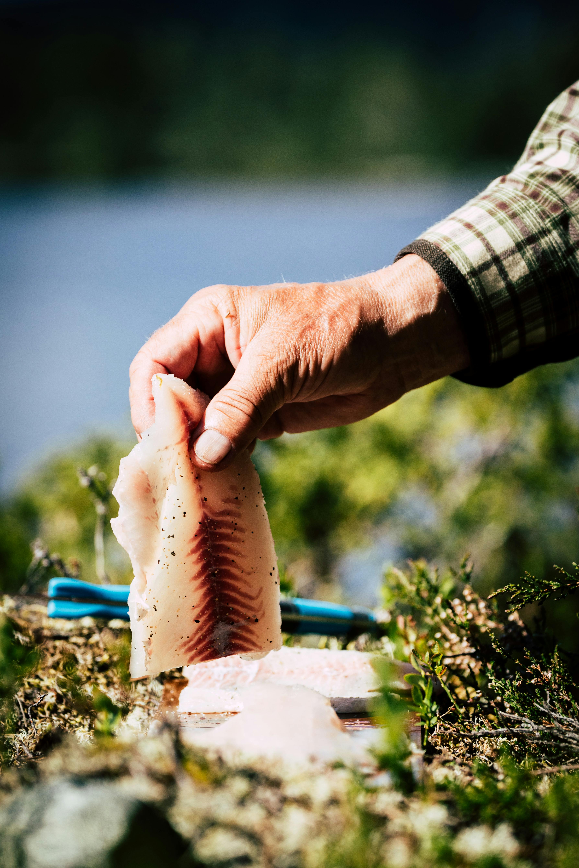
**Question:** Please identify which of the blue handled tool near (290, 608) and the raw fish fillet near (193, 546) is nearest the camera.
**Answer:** That would be the raw fish fillet.

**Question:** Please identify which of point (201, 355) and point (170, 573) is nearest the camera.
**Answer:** That would be point (170, 573).

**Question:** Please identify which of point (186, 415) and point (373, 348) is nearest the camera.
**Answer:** That would be point (186, 415).

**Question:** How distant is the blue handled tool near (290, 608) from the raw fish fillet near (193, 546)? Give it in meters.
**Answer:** 0.108 metres or so.

